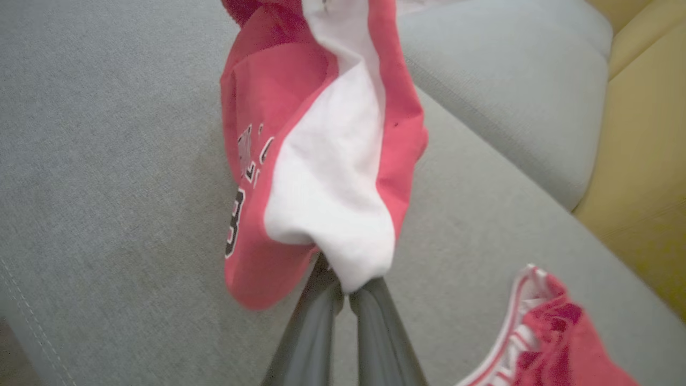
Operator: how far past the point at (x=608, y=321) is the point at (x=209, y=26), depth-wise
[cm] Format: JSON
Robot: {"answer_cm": 5.2}
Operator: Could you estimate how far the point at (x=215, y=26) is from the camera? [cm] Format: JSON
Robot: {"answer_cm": 33.1}
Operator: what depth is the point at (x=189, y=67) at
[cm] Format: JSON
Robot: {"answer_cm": 27.9}
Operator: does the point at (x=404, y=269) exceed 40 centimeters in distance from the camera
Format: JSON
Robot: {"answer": false}
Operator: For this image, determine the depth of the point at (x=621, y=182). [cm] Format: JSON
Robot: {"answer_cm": 43.3}
